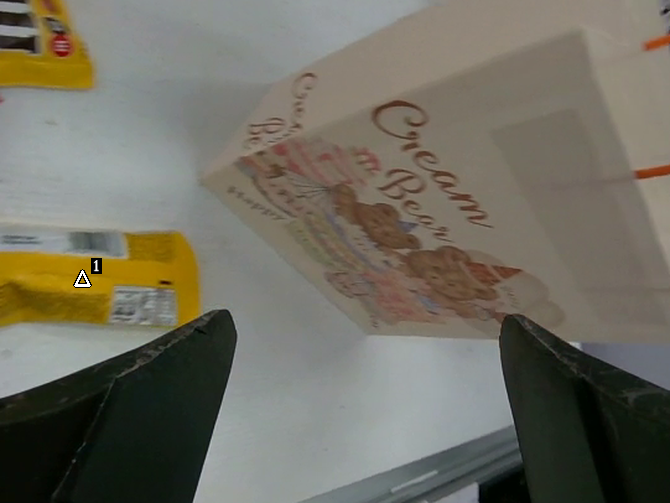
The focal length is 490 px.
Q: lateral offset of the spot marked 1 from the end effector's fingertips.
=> 0.159 meters left.
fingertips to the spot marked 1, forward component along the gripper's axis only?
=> 0.080 meters.
